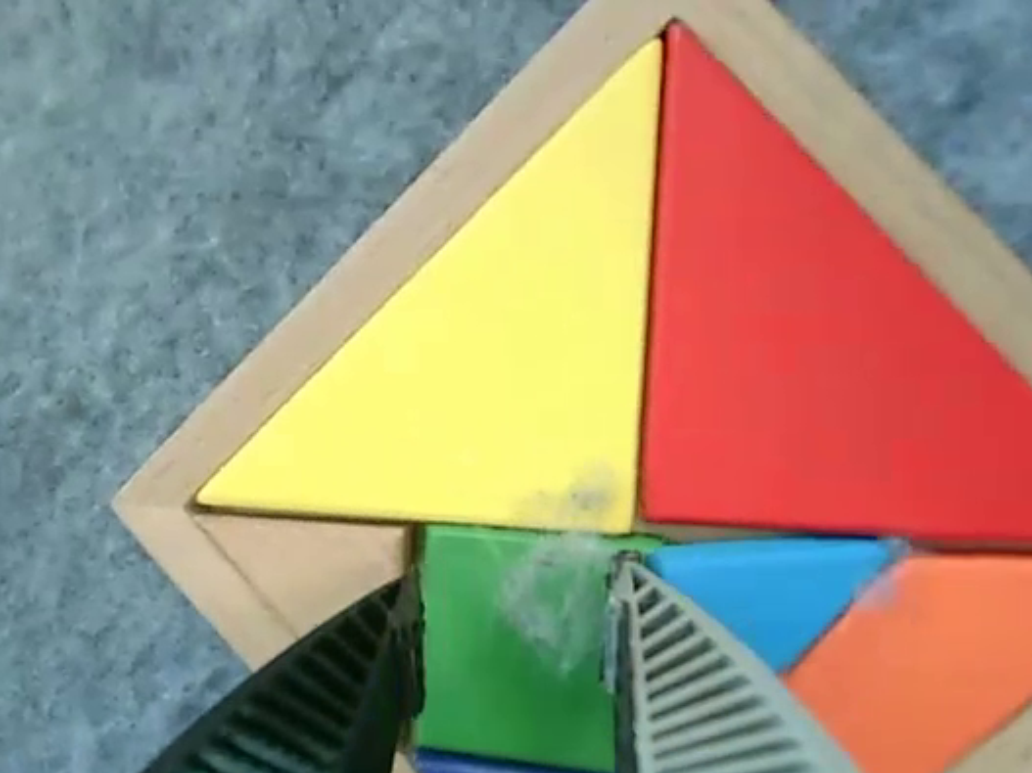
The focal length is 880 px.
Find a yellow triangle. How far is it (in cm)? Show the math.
Position in the image: (480, 406)
Opposite edges: (424, 267), (635, 477)
Size in pixels = sqrt((635 - 424)^2 + (477 - 267)^2) = 298 px
Real size: about 4.3 cm
Distance from the camera = focal length * real size / size in pixels = 880 * 4.3 / 298 = 12.7 cm
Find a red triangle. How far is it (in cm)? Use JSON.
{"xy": [829, 396], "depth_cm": 11.8}
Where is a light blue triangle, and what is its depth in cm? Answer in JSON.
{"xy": [776, 591], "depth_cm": 12.0}
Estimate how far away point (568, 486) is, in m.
0.13
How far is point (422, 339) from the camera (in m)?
0.13
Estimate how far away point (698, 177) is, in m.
0.12
